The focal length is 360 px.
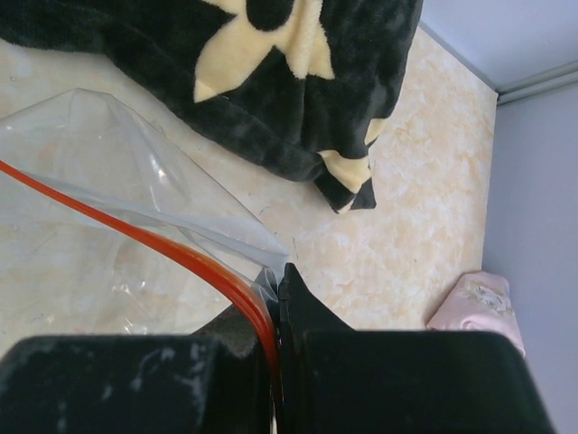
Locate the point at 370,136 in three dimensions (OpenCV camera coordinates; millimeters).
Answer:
(84, -86, 365)

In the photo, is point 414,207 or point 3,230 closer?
point 3,230

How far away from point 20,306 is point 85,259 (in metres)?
0.05

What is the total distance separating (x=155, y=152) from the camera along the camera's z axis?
0.31 m

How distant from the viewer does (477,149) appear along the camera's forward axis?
1.964ft

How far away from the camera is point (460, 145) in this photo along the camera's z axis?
57.0 centimetres

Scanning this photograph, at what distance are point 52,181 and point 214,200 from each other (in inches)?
5.12

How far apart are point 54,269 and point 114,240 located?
0.153 ft

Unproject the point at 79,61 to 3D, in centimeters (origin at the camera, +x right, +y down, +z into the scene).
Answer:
(-16.9, -12.7, 28.1)

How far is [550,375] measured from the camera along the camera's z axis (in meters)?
0.52

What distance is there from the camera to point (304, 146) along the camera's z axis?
0.32m

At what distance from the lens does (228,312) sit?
0.307ft

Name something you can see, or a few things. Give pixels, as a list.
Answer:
- zipper (135, 231)

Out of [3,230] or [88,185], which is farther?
[88,185]

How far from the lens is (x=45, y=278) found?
263 millimetres

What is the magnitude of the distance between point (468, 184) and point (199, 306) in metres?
0.47

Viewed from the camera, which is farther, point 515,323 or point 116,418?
point 515,323

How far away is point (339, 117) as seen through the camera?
11.16 inches
